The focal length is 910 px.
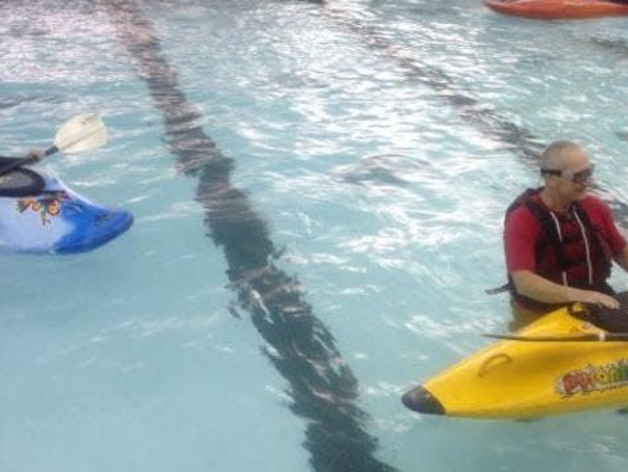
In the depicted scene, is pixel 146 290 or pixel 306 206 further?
pixel 306 206

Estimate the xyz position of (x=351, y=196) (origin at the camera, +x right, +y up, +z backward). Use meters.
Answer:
(0.25, 0.27, -6.04)

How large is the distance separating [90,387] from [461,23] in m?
7.20

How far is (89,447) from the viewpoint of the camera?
3.81 metres

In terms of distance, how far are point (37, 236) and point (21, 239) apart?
0.09 metres

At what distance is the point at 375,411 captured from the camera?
3.97 metres

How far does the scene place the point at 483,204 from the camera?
232 inches

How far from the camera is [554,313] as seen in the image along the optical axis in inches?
145

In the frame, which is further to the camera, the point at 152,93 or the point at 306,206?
the point at 152,93

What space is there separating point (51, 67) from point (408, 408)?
6.01 meters

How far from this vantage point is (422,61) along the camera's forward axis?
346 inches

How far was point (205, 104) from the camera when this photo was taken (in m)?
7.68

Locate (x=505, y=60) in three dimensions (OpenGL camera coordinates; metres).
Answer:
(1.88, 1.72, -8.82)

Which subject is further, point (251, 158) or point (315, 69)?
point (315, 69)

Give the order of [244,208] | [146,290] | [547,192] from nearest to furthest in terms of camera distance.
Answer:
1. [547,192]
2. [146,290]
3. [244,208]

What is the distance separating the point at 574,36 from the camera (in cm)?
954

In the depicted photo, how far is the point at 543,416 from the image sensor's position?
361cm

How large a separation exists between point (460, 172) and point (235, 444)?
10.3 ft

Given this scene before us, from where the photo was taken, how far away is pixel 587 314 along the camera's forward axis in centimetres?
365

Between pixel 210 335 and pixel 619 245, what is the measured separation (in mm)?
2044

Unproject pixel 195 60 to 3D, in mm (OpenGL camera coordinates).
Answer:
(-1126, 1677, -8768)

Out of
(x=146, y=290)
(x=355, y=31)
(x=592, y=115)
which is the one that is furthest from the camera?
(x=355, y=31)

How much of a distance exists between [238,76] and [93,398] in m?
4.72
